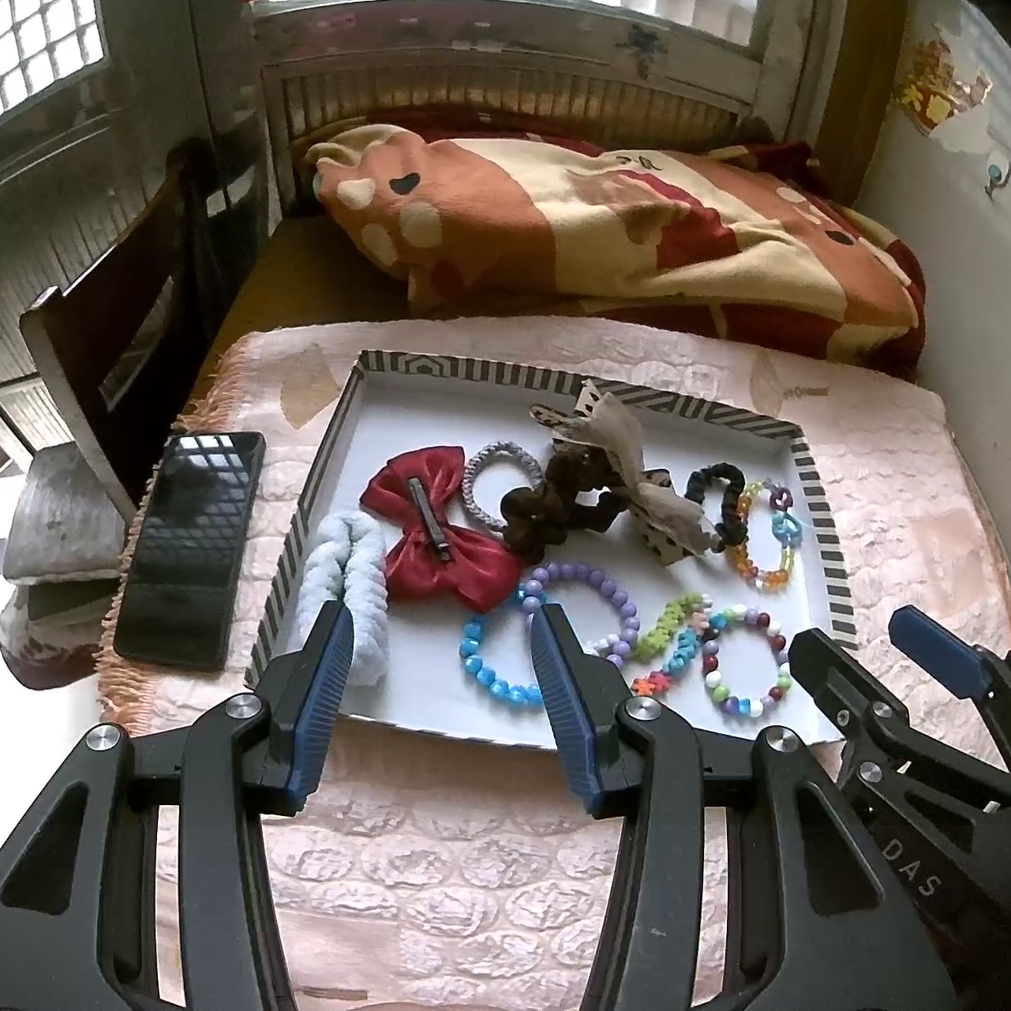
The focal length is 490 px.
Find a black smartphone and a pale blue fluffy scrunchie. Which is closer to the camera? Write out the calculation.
Black smartphone: at (189, 550), depth ≈ 26.1 cm
Pale blue fluffy scrunchie: at (343, 584), depth ≈ 21.7 cm
Comparison: 21.7 < 26.1
Answer: pale blue fluffy scrunchie
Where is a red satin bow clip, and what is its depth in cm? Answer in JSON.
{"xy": [437, 537], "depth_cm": 24.6}
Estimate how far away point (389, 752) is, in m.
0.212
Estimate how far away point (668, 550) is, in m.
0.255
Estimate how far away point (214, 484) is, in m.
0.285
